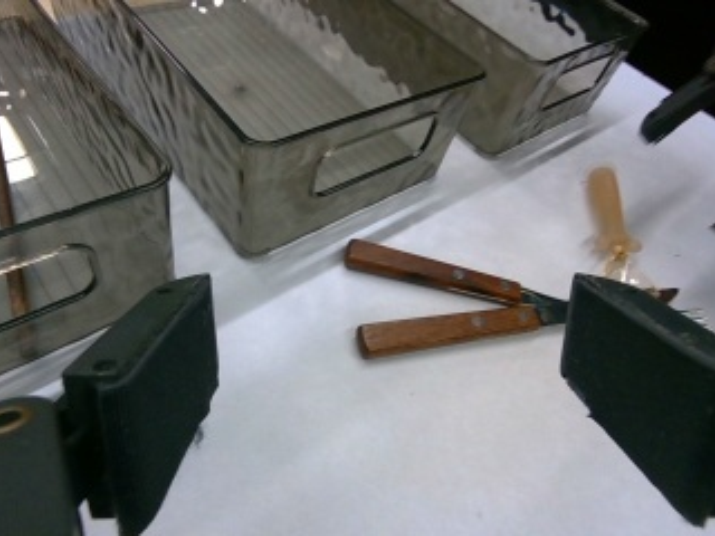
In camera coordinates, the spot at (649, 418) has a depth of 3 inches.
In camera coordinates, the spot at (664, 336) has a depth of 3 inches.
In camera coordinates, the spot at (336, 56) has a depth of 14 inches.
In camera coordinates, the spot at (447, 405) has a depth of 9 inches.
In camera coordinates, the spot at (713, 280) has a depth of 13 inches.
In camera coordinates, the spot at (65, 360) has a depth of 8 inches.
